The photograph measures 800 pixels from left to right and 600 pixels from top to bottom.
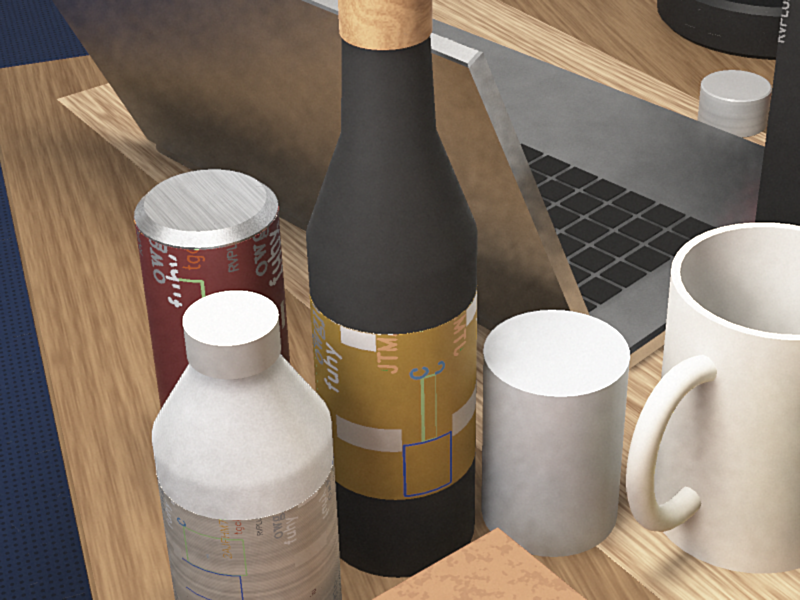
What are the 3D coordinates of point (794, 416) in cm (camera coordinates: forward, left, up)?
(54.0, -14.0, -4.1)

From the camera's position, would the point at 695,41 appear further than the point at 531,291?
Yes

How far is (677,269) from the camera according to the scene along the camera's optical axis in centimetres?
55.9

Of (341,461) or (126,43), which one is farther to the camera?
(126,43)

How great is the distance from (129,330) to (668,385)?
297mm

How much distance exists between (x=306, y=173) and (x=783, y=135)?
0.223m

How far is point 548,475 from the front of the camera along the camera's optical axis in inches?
22.44

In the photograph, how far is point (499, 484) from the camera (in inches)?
23.06

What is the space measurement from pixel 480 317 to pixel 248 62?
16.2 centimetres

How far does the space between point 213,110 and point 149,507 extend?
217mm

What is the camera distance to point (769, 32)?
93.9 cm

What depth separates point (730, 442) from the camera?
0.553 meters

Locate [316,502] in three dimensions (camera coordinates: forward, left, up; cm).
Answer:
(50.1, 2.7, -6.7)

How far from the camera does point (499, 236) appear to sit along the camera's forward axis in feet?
2.038

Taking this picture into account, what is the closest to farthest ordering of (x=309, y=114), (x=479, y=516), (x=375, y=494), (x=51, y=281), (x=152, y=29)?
(x=375, y=494)
(x=479, y=516)
(x=309, y=114)
(x=152, y=29)
(x=51, y=281)

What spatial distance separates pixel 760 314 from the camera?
1.983 ft

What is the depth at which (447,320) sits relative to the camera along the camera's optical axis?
526 mm
